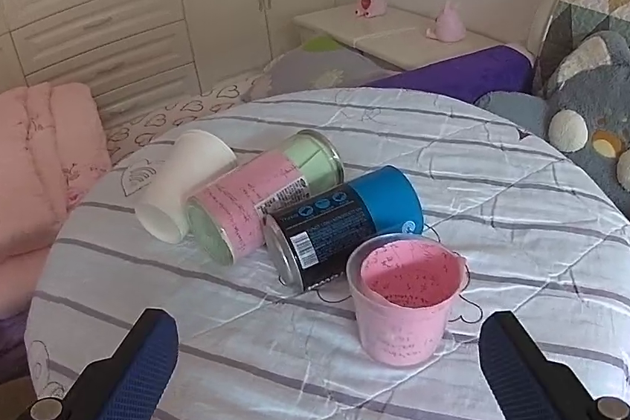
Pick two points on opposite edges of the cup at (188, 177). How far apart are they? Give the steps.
True size ≈ 11.1 cm
Edge pixels: (149, 232), (217, 137)
Size in the image = sqrt((217 - 149)^2 + (232 - 137)^2) = 117 px
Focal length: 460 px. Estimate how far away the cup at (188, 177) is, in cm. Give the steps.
Depth = focal length * true size / size in the image = 460 * 11.1 / 117 = 43.6 cm
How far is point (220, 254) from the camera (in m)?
0.37
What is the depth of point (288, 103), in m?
0.62
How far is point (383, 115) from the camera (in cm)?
56.7
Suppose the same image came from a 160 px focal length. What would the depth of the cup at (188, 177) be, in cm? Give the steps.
Depth = focal length * true size / size in the image = 160 * 11.1 / 117 = 15.2 cm
